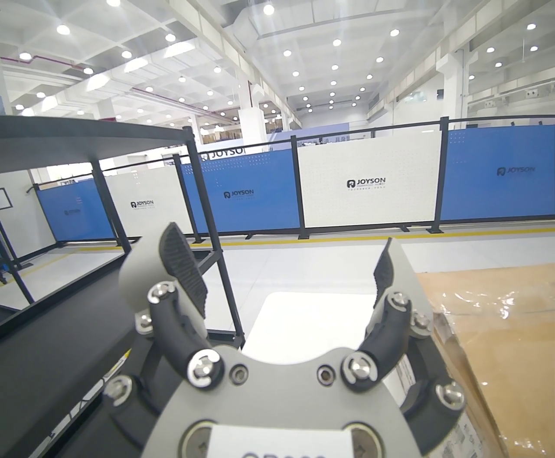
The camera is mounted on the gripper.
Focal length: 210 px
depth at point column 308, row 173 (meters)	2.373
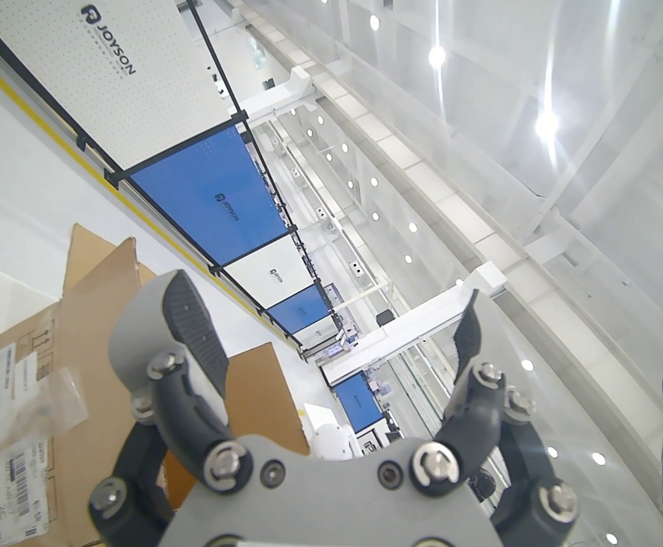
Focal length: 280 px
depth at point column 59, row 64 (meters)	1.549
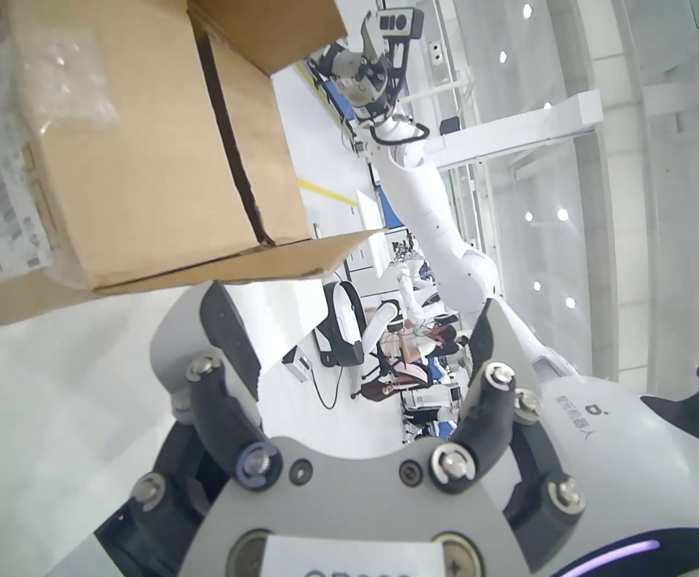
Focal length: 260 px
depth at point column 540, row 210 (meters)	5.544
